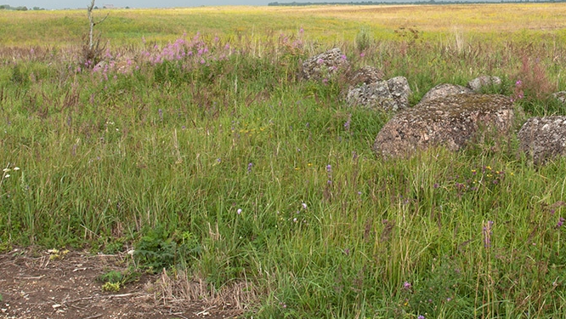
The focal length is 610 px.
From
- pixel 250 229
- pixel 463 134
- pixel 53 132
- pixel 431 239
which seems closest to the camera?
pixel 431 239

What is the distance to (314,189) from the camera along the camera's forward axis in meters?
5.22

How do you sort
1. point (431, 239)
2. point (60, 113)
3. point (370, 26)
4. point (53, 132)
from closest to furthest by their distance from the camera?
point (431, 239)
point (53, 132)
point (60, 113)
point (370, 26)

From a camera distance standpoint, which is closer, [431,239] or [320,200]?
[431,239]

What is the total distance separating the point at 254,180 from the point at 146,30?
3954 cm

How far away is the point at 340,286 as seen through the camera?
3.53m

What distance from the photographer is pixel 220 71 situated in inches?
452

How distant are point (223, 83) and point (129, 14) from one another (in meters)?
54.4

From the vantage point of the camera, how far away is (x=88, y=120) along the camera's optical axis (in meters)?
8.66

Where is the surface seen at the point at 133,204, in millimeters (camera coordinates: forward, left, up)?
(5297, 1164, -342)

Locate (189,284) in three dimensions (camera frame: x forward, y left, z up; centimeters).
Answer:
(418, 57, -78)

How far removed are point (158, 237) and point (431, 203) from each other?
6.85 ft

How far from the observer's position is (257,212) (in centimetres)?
496

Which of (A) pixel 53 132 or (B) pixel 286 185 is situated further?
(A) pixel 53 132

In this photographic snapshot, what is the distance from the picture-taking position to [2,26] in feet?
154

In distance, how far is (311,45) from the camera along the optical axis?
1300 centimetres

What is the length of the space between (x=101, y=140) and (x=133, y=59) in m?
5.61

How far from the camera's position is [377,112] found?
26.2ft

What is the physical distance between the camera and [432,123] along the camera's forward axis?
6.38 metres

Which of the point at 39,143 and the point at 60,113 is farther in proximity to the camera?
the point at 60,113

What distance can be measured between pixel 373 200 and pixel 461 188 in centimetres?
77

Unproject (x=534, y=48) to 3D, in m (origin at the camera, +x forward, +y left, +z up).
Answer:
(14.46, -6.39, 2.78)

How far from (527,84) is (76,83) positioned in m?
7.28
